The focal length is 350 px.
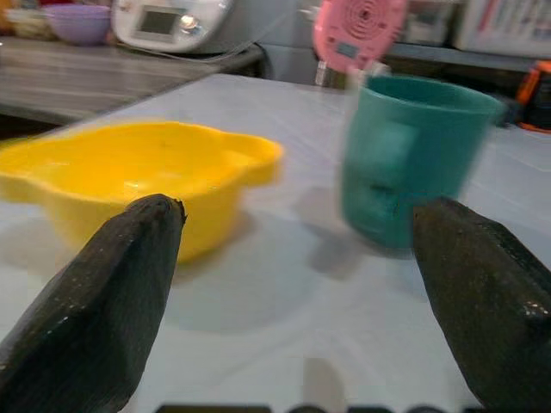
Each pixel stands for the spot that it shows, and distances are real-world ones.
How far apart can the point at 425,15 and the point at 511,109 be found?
0.215 m

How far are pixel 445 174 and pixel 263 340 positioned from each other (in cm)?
12.4

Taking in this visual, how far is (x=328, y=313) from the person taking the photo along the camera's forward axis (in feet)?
0.559

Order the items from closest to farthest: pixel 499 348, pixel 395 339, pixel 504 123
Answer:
pixel 499 348 → pixel 395 339 → pixel 504 123

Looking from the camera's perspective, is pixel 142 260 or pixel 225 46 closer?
pixel 142 260

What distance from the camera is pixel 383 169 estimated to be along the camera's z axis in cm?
18.3

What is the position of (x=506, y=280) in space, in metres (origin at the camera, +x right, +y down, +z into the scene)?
(0.042, 0.015, 0.062)

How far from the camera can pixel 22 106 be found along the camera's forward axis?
42.2 centimetres

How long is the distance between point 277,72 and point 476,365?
3.327ft

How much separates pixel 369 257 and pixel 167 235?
0.152 m

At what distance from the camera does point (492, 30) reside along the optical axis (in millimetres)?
529

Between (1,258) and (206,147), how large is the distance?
0.131m

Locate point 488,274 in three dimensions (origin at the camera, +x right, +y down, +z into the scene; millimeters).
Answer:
(41, 14, 66)

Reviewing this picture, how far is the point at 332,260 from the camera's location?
207 millimetres

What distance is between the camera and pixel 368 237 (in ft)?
0.735

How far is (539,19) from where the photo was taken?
0.508 meters

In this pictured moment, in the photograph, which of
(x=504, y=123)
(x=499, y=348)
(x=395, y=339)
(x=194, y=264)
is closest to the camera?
(x=499, y=348)

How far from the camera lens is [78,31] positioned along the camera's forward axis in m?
0.807

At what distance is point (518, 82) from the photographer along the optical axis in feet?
1.823

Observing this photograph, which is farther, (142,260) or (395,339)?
(395,339)

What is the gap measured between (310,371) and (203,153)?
15.0cm

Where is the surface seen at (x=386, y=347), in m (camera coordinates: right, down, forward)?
(0.050, 0.066, 0.155)

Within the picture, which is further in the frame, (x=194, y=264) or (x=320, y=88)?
(x=320, y=88)
